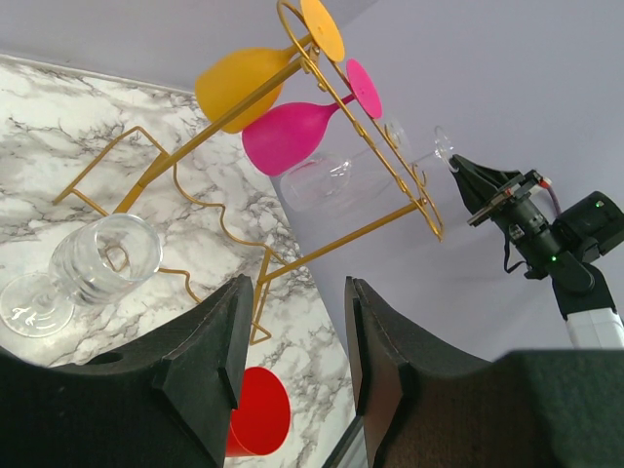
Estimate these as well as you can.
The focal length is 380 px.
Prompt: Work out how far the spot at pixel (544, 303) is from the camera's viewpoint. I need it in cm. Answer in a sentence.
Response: The camera is separated from the spot at pixel (544, 303) by 65.2 cm.

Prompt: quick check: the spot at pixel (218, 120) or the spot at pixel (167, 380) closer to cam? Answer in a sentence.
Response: In this photo, of the spot at pixel (218, 120) and the spot at pixel (167, 380), the one closer to the camera is the spot at pixel (167, 380).

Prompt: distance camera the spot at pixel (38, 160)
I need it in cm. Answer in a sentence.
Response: The distance between the lens and the spot at pixel (38, 160) is 44.9 cm.

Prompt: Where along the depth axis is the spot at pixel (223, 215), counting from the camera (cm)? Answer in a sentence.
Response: The spot at pixel (223, 215) appears at a camera distance of 65.0 cm.

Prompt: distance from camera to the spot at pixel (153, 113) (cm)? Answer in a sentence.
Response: The spot at pixel (153, 113) has a depth from the camera of 62.7 cm.

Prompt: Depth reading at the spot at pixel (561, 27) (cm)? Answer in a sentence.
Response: From the viewpoint of this photo, the spot at pixel (561, 27) is 57.3 cm away.

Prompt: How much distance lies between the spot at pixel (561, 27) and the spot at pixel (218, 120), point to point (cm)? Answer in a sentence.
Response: The vector from the spot at pixel (561, 27) to the spot at pixel (218, 120) has a length of 53.6 cm.

